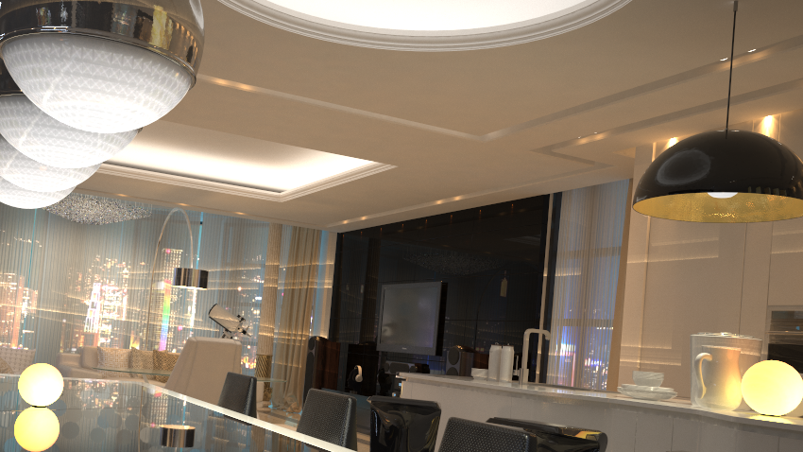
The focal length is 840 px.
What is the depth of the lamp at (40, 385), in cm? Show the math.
Endpoints: (17, 385), (63, 385)
True size: about 13.3 cm
Size in the image = 63 - 17 = 46 px
Depth = focal length * true size / size in the image = 840 * 13.3 / 46 = 242.9 cm
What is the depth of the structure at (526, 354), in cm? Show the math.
Endpoints: (529, 328), (525, 383)
True size: about 30.6 cm
Size in the image = sqrt((529 - 525)^2 + (383 - 328)^2) = 55 px
Depth = focal length * true size / size in the image = 840 * 30.6 / 55 = 467.3 cm
